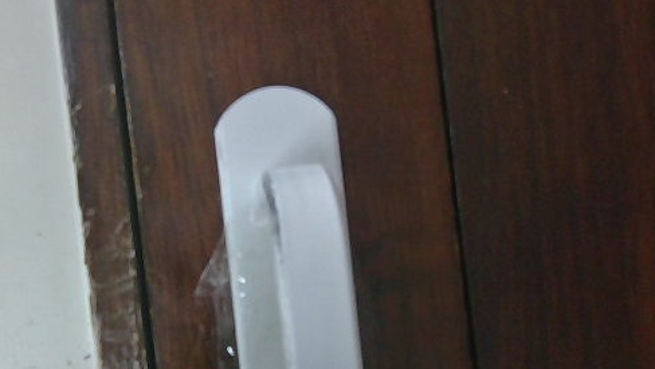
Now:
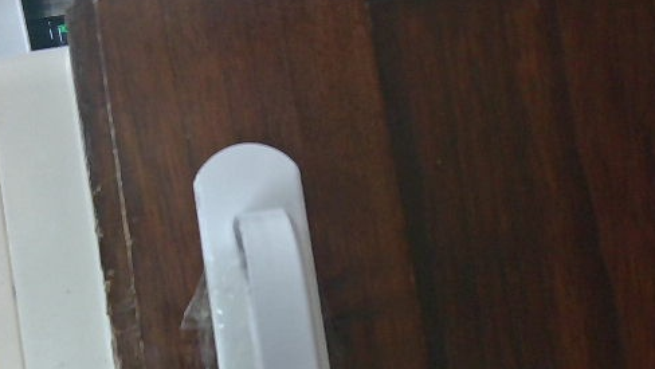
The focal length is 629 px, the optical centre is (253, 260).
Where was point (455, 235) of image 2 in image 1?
[519, 183]
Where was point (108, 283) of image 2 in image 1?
[87, 225]
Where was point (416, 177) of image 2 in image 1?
[475, 109]
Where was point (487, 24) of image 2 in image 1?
out of view
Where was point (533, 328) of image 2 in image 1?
[608, 301]
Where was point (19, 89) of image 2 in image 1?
out of view
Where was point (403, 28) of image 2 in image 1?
out of view
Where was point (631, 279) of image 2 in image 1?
out of view
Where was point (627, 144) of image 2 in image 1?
out of view
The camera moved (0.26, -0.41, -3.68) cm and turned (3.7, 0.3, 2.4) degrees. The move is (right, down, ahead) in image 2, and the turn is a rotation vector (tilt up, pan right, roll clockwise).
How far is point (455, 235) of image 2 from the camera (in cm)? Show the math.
Match in image 1: (519, 183)
Lens distortion: small
Corrected for the turn = (519, 183) rotated by (-3.7, -0.3, -2.4) degrees = (511, 213)
Shift in x = 511 − 455 = 56 px
Pixels from centre = 511 − 253 = 258 px
Depth = (focal length × move right − pixels from centre × move ahead) / shift = (629 × 0.26 − 258 × (-3.68)) / 56 = (163.54 − (-949.44)) / 56 = 1112.98 / 56 = 19.9 cm
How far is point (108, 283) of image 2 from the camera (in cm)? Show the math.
Match in image 1: (87, 225)
Lens distortion: small
Corrected for the turn = (87, 225) rotated by (-3.7, -0.3, -2.4) degrees = (83, 273)
Shift in x = 83 − 108 = -25 px
Pixels from centre = 83 − 253 = -170 px
Depth = (focal length × move right − pixels from centre × move ahead) / shift = (629 × 0.26 − (-170) × (-3.68)) / (-25) = (163.54 − 625.6) / (-25) = -462.06 / (-25) = 18.5 cm
